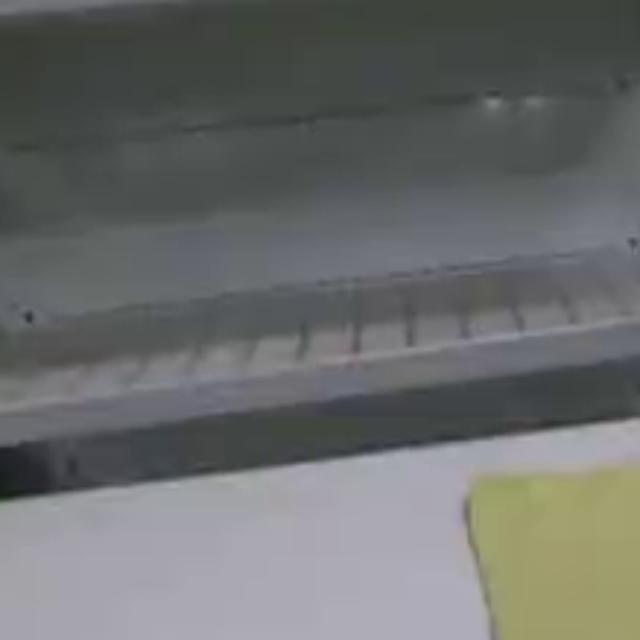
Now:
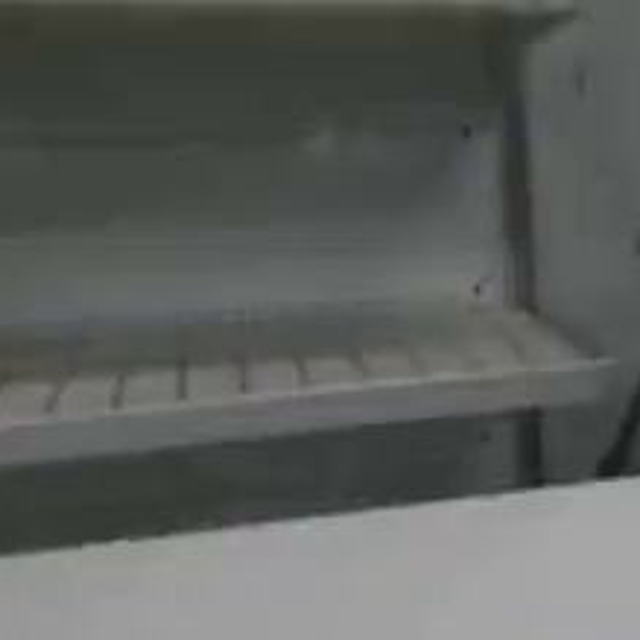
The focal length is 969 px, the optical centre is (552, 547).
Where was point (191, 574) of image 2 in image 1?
[351, 492]
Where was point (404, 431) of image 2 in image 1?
[565, 382]
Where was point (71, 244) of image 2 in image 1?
[261, 217]
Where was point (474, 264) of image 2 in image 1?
[631, 216]
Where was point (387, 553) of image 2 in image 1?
[521, 474]
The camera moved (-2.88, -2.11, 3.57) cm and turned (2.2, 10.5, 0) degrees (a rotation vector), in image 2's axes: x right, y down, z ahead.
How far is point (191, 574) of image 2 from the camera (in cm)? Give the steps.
Same point in image 1: (351, 492)
Lens distortion: small
Without the rotation = (351, 492) rotated by (-2.2, -10.5, 0) degrees = (157, 527)
Parallax in y = 527 - 574 = -47 px
Pixels from centre = 527 - 547 = -20 px
Depth = (focal length · move down - pixels from centre · move ahead) / parallax = (969 · (-2.11) - (-20) · 3.57) / (-47) = (-2044.59 - (-71.4)) / (-47) = -1973.19 / (-47) = 42.0 cm
